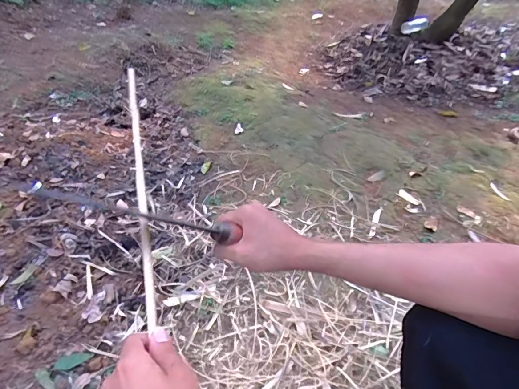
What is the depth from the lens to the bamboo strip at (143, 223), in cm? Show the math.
Edges: (131, 67), (153, 330)
True size parallel to the image plane: about 32.8 cm
Apparent size = sqrt((153 - 131)^2 + (330 - 67)^2) = 264 px
Focal length: about 360 px
Depth = focal length * true size / apparent size = 360 * 32.8 / 264 = 44.7 cm
